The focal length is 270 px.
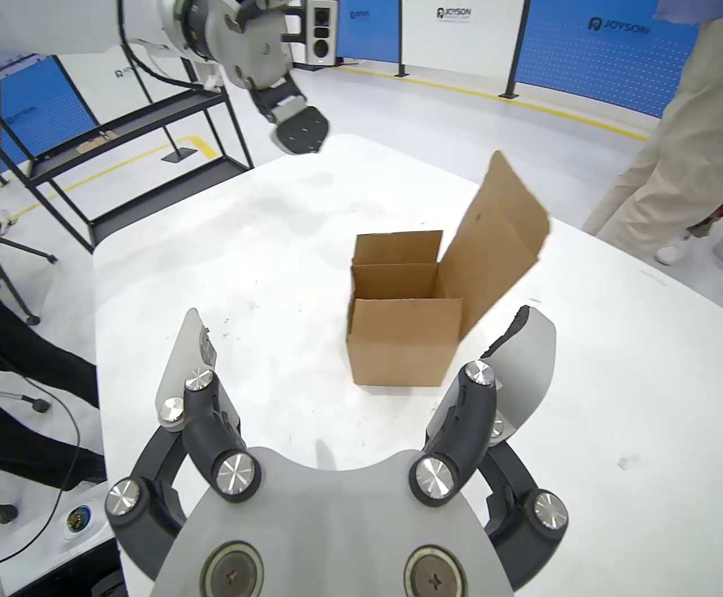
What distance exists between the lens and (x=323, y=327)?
0.304 m

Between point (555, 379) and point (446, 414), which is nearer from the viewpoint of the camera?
point (446, 414)

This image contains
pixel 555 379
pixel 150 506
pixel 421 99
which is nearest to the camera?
pixel 150 506

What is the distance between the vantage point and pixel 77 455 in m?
0.908

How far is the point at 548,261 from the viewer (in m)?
0.316

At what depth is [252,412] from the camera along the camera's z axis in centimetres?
25.5

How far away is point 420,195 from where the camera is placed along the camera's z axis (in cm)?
43.9

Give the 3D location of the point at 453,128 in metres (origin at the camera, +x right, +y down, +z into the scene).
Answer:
(0.844, -1.258, 2.048)

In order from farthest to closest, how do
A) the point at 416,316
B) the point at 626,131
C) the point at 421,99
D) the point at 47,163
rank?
1. the point at 421,99
2. the point at 626,131
3. the point at 47,163
4. the point at 416,316

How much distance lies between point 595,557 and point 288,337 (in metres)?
0.305

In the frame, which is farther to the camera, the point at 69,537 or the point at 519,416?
the point at 69,537

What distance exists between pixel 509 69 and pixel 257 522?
128.70 inches

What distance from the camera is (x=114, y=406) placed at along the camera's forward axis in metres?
0.278

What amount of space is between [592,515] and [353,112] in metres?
2.988

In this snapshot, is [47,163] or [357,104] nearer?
[47,163]

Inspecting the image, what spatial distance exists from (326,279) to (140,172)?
9.929 feet

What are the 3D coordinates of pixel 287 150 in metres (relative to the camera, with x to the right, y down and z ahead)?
(-0.056, -0.134, 0.260)

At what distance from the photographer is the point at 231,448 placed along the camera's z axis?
65 millimetres

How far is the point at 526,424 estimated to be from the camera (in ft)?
0.700

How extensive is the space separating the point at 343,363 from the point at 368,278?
93 mm

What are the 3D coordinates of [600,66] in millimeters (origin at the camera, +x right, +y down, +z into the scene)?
(1853, -1599, 1687)

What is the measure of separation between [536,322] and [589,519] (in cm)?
20.8

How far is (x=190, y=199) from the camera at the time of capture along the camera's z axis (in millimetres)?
544
